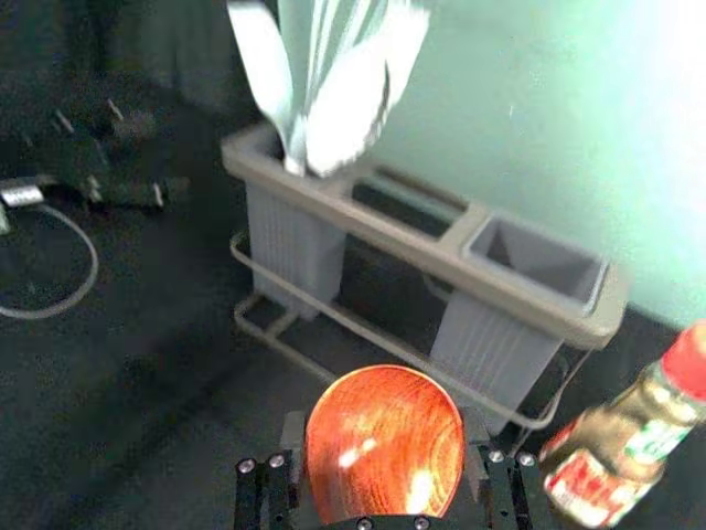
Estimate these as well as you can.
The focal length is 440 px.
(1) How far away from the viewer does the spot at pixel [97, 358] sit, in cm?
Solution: Roughly 33.3 centimeters.
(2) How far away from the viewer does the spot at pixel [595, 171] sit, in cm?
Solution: Roughly 67.1 centimeters.
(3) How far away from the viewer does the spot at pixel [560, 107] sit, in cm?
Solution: Roughly 65.2 centimeters.
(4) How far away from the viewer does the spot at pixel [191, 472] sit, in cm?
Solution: Roughly 28.6 centimeters.
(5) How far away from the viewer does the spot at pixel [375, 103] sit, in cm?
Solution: Roughly 21.0 centimeters.
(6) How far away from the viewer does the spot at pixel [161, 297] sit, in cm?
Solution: Roughly 37.9 centimeters.
